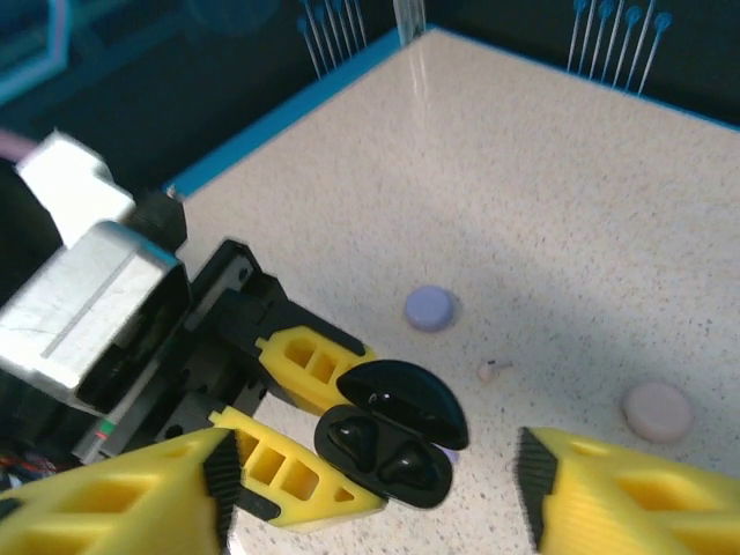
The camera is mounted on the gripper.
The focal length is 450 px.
(1) Once the picture is rotated 180 degrees, which would have the smaller top-origin y pixel value, the pale pink round disc @ x=656, y=409 or the lilac round disc @ x=430, y=306?
Solution: the pale pink round disc
(2) If a gripper meant to grasp the rightmost of the pale pink round disc @ x=656, y=409 or the lilac round disc @ x=430, y=306 in the image slipped onto the other one, which did it end up grasping?
Solution: the lilac round disc
(3) Would the pale pink round disc @ x=656, y=409 have to shift left in the image to move horizontally toward the tiny pale pink earbud @ x=494, y=370?
Solution: yes
